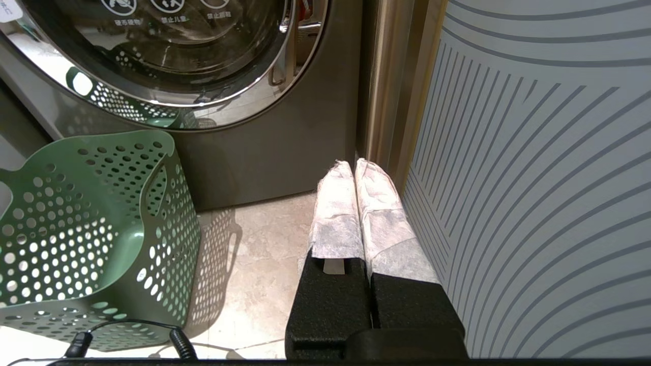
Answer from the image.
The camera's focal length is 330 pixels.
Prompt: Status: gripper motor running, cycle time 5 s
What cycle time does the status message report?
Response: 5 s

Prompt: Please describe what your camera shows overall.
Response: A front-loading laundry machine with a round door stands at the back, with a green perforated basket on the floor at the left. Two gripper fingers with pale, worn wrapping on their tips reach in from the bottom, and a light panel with curved grey lines fills the right side.

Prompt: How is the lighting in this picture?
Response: It is bright, with strong light washing out part of the floor at the lower left.

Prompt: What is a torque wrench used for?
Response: It is used to tighten a bolt or nut to a specific torque.

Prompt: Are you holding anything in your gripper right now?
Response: No, nothing visible.

Prompt: How far is the green perforated laundry basket at (101, 213) from me, looking through this camera (cm)? No need to be exact. Format: JSON
Response: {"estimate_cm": 79}

